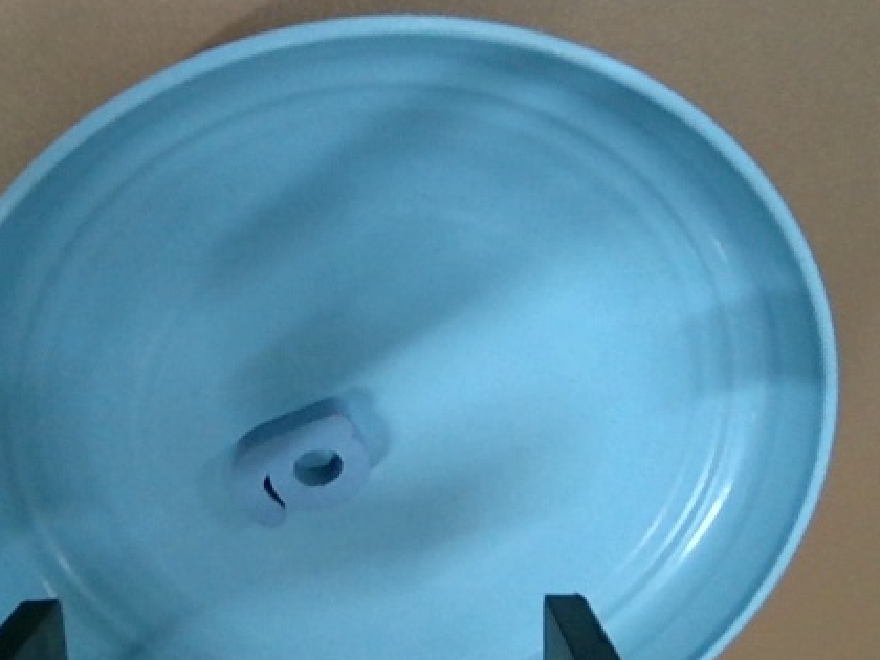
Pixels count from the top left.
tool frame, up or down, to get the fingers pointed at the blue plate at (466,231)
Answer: up
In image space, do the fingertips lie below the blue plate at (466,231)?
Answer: yes
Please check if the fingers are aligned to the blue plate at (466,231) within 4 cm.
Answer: no
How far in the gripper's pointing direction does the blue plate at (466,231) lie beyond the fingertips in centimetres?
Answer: 2.0
